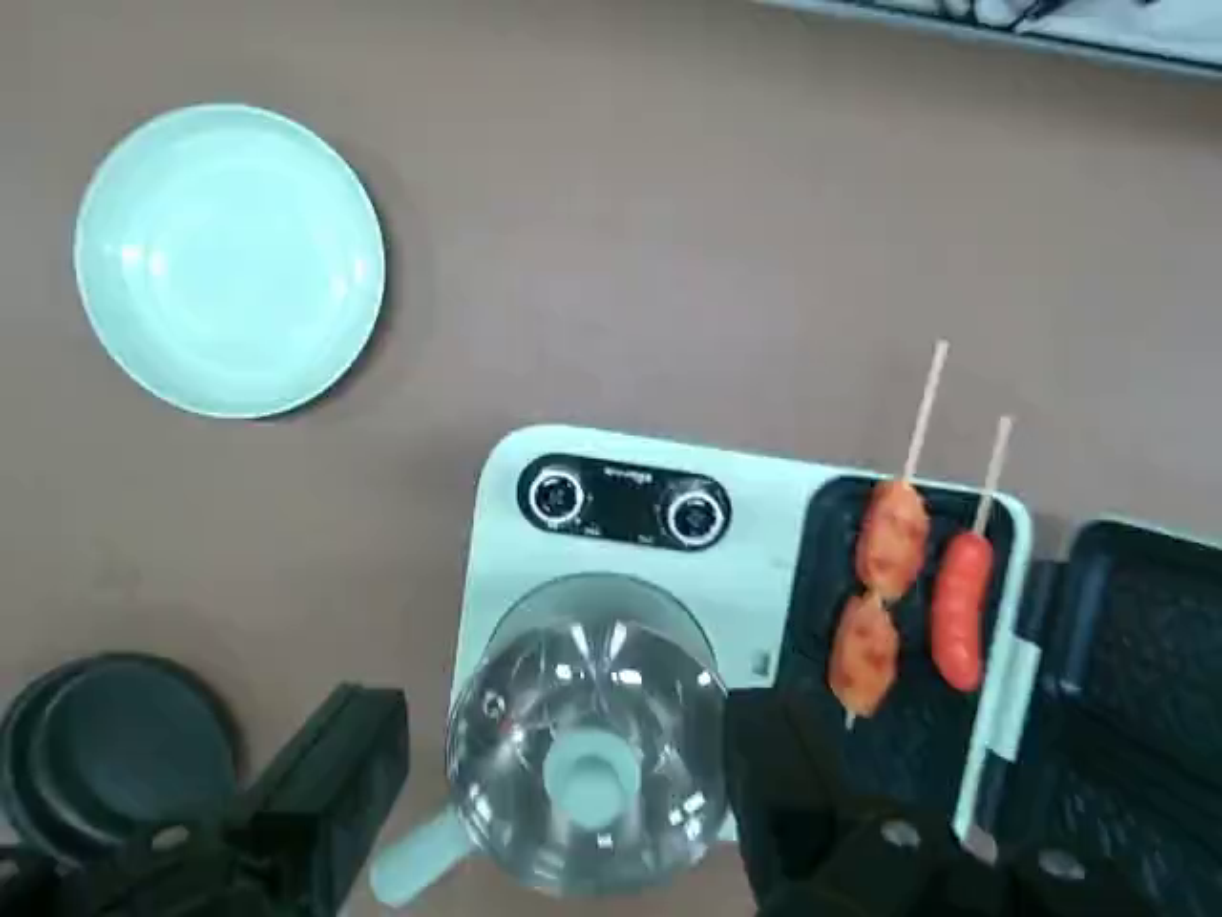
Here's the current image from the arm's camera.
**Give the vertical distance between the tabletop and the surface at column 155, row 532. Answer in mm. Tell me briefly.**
Its height is 0 mm.

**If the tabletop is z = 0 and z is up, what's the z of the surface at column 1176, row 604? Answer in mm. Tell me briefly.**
It's 143 mm up.

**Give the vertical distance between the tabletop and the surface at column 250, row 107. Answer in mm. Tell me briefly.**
It's 22 mm up.

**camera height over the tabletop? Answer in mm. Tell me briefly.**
The camera is at 508 mm.

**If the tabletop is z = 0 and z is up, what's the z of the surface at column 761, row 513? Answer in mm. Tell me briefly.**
Its height is 54 mm.

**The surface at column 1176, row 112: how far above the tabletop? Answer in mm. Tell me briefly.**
It's 0 mm up.

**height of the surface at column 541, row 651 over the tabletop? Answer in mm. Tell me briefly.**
Its height is 147 mm.

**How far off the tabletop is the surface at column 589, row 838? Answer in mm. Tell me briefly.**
It's 160 mm up.

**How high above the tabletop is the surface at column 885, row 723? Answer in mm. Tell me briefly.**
Its height is 50 mm.

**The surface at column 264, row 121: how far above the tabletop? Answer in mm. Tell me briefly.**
Its height is 20 mm.

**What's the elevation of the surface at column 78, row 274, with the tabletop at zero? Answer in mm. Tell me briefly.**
Its height is 26 mm.

